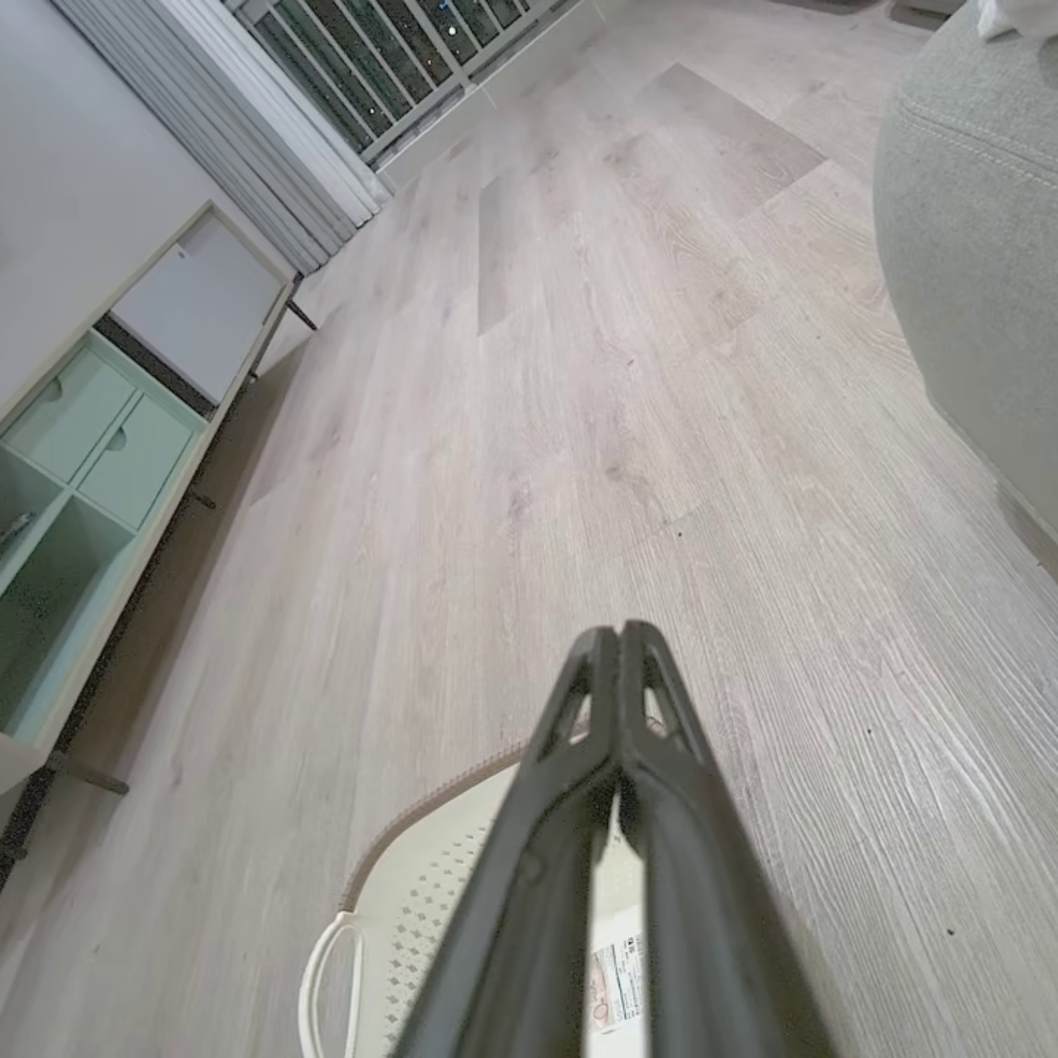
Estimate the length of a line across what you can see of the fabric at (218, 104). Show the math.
True size ≈ 54.9 cm
Edges: (179, 140), (269, 59)
Size in pixels = √((269 - 179)² + (140 - 59)²) = 121 px
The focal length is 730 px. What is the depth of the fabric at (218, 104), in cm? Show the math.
Distance = focal length · true size / size in pixels = 730 · 54.9 / 121 = 331.2 cm
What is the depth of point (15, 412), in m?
1.374
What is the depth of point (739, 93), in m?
1.663
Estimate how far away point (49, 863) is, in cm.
127.5
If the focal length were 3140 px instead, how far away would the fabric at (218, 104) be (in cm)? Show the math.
Distance = focal length · true size / size in pixels = 3140 · 54.9 / 121 = 1424.7 cm
